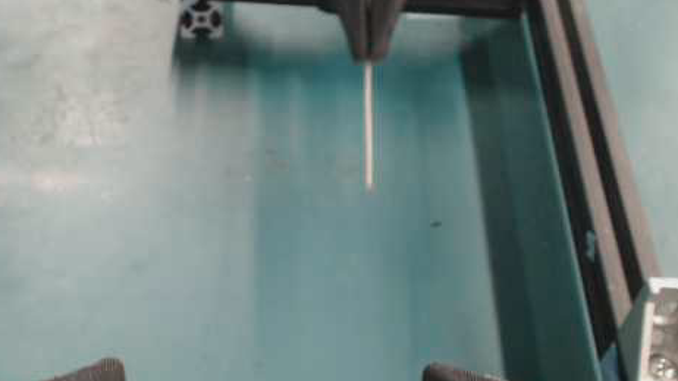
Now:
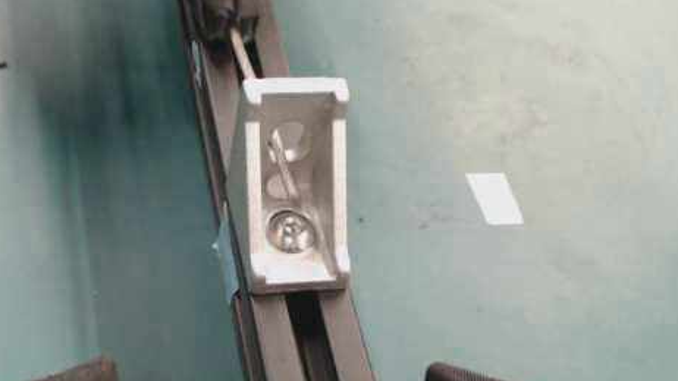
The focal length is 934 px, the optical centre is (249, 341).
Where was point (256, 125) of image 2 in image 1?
[652, 304]
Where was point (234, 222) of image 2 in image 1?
[622, 358]
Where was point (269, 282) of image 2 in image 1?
out of view
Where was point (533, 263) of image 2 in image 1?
out of view
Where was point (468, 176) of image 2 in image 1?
out of view
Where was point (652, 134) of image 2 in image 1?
out of view
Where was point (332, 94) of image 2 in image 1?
out of view
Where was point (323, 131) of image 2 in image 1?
out of view
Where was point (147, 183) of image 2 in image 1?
[537, 315]
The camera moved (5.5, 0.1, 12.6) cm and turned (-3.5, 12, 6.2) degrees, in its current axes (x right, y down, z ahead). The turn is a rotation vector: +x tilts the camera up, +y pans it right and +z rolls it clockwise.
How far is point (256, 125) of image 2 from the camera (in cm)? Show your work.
Same point in image 1: (652, 304)
Lens distortion: small
Corrected for the turn = (652, 304) rotated by (3.5, -12, -6.2) degrees = (429, 220)
Disparity in x = 429 - 256 = 173 px
Pixels from centre = 429 - 249 = 180 px
Depth = (focal length * move right - pixels from centre * move ahead) / disparity = (934 * 5.5 - 180 * 12.6) / 173 = (5137 - 2268) / 173 = 2869 / 173 = 16.6 cm
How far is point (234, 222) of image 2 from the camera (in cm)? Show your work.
Same point in image 1: (622, 358)
Lens distortion: small
Corrected for the turn = (622, 358) rotated by (3.5, -12, -6.2) degrees = (407, 274)
Disparity in x = 407 - 234 = 173 px
Pixels from centre = 407 - 249 = 158 px
Depth = (focal length * move right - pixels from centre * move ahead) / disparity = (934 * 5.5 - 158 * 12.6) / 173 = (5137 - 1990.8) / 173 = 3146.2 / 173 = 18.2 cm
